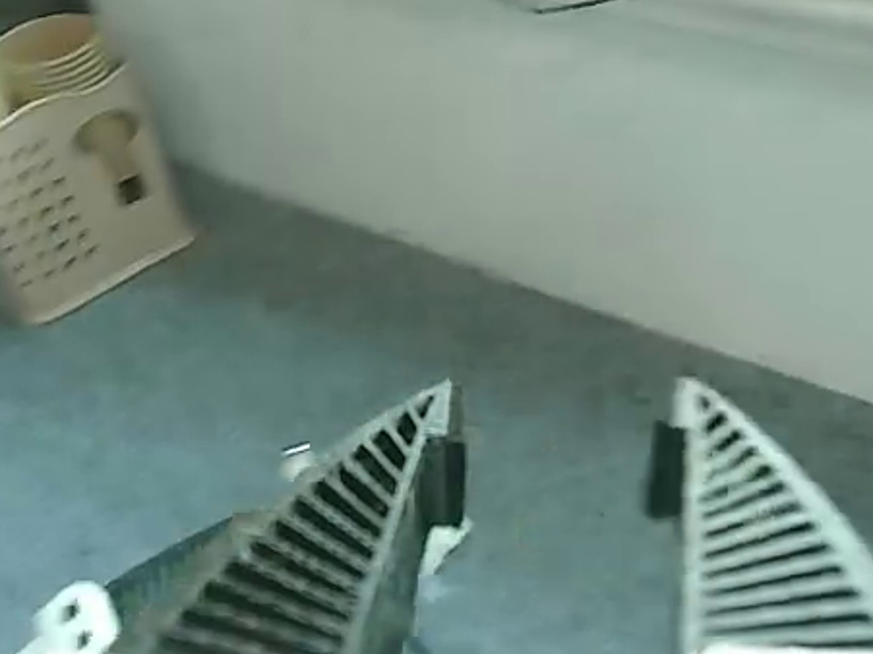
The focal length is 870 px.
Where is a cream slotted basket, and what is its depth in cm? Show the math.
Position in the image: (45, 186)
Opposite edges: (20, 109), (92, 299)
Size in pixels = √((92 − 20)² + (299 − 109)²) = 203 px
True size ≈ 14.5 cm
Distance from the camera = focal length × true size / size in pixels = 870 × 14.5 / 203 = 62.1 cm
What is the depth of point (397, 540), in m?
0.096
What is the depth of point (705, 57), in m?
0.469
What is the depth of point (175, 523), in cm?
48.7
